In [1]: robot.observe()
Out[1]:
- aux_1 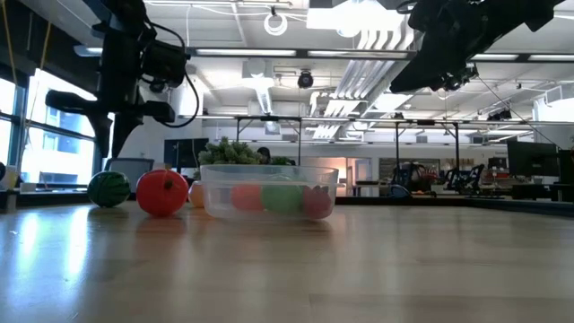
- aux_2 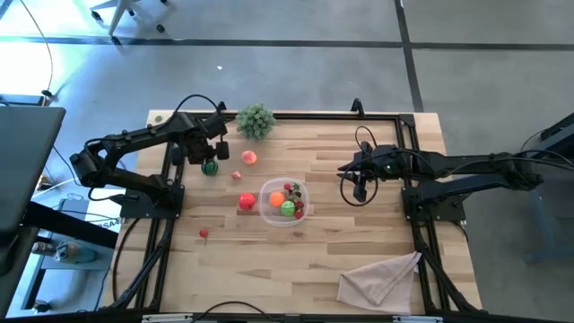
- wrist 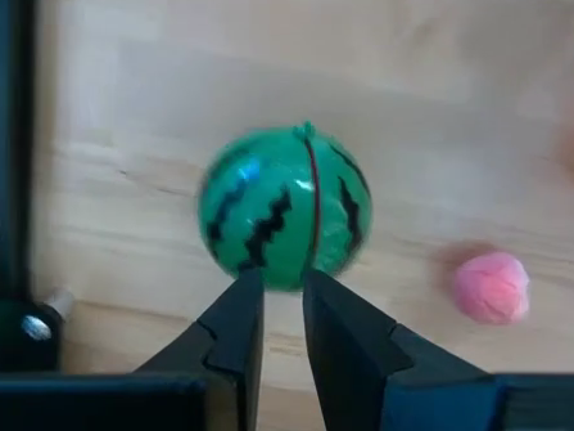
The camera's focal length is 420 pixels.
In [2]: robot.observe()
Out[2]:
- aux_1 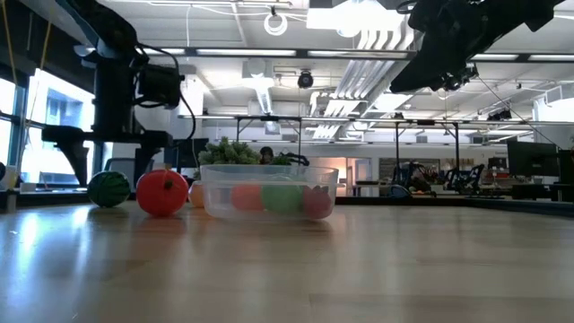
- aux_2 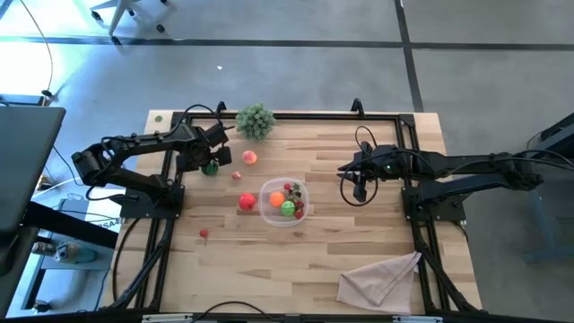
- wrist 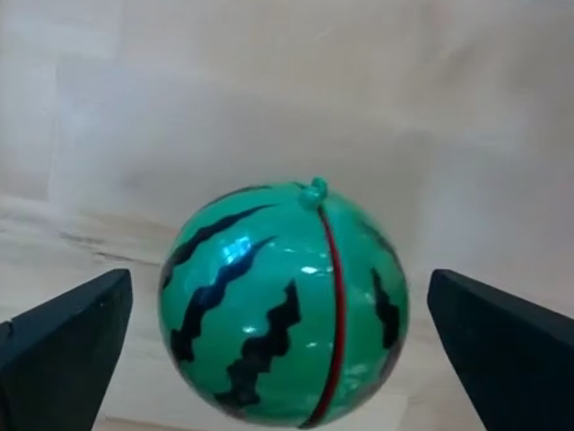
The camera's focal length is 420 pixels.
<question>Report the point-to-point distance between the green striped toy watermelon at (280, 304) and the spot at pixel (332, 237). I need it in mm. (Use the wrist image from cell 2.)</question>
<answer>18 mm</answer>
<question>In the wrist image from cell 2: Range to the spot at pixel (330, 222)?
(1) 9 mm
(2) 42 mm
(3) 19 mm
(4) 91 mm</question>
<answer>(4)</answer>
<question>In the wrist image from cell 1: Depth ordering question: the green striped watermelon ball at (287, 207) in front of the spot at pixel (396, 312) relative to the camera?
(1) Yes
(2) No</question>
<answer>(1)</answer>
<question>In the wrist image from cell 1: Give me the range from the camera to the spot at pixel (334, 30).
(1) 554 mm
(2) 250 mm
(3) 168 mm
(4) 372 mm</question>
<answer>(3)</answer>
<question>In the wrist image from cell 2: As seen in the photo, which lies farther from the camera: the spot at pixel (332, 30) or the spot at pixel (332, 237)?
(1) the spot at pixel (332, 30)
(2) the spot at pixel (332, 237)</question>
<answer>(1)</answer>
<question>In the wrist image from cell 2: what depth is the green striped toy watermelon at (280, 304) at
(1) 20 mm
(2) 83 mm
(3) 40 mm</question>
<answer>(2)</answer>
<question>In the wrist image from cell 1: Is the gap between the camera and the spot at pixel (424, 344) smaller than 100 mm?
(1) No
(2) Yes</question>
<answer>(2)</answer>
